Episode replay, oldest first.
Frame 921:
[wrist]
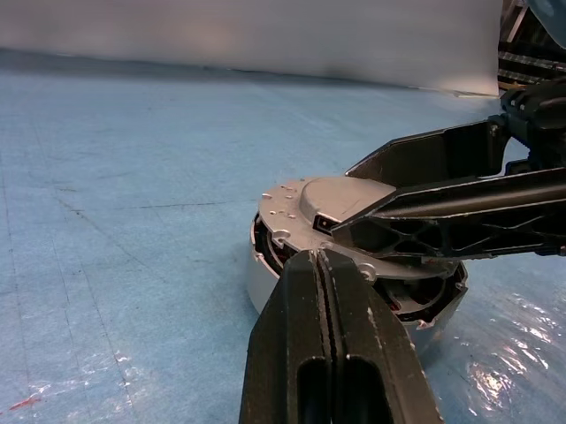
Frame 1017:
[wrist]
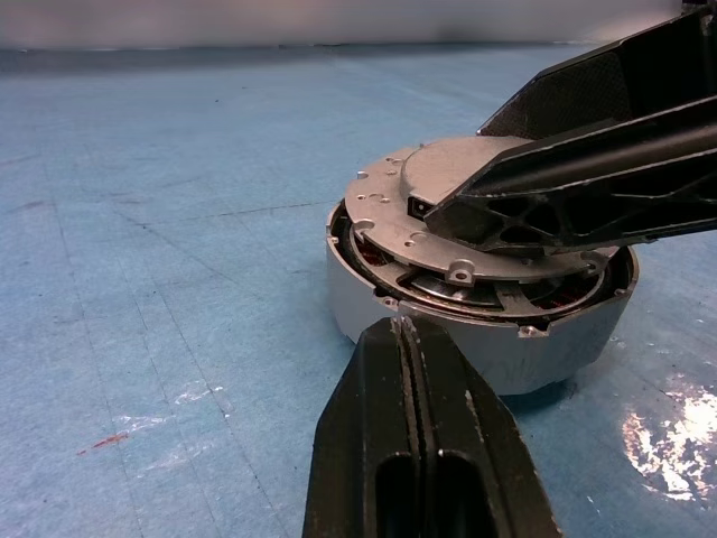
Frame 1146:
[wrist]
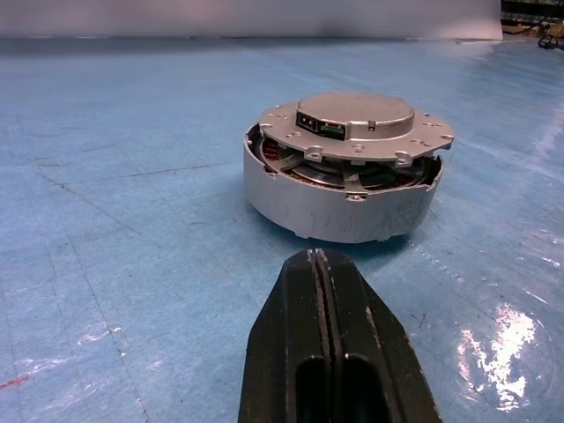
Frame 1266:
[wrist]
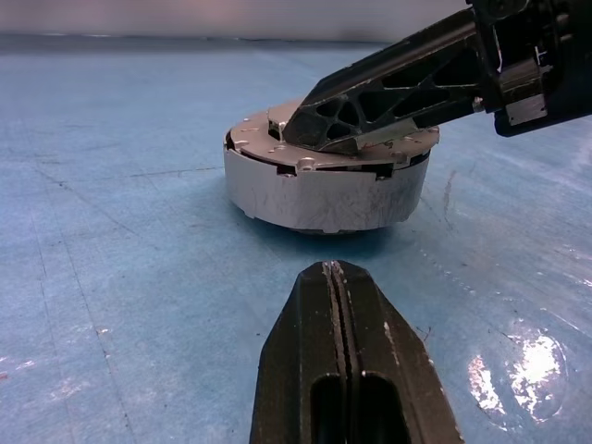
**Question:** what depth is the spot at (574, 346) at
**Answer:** About 0.126 m from the camera.

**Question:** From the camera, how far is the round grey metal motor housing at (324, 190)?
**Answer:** That's 0.132 m.

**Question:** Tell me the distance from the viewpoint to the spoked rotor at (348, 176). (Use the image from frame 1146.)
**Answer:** I'd estimate 0.138 m.

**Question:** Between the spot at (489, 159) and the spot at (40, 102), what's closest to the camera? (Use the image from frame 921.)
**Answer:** Should be the spot at (489, 159).

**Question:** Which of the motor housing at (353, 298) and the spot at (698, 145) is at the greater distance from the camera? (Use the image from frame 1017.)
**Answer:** My answer is the motor housing at (353, 298).

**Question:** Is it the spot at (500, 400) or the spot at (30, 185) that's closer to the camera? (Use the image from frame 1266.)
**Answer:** The spot at (500, 400), I think.

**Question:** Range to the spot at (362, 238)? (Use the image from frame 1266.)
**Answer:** Around 0.164 m.

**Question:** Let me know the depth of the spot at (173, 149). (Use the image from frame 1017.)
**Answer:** I'd estimate 0.255 m.

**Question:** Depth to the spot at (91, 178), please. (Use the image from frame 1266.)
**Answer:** That's 0.181 m.

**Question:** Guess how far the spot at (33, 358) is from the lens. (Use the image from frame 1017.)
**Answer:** Close to 0.126 m.

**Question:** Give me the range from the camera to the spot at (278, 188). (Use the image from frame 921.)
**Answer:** Close to 0.164 m.

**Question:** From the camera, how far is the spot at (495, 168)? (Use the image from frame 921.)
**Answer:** Estimated at 0.152 m.

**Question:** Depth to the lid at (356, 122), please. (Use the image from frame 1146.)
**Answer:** Maybe 0.140 m.

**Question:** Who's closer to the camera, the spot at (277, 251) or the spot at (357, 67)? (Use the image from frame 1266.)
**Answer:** The spot at (357, 67), it seems.

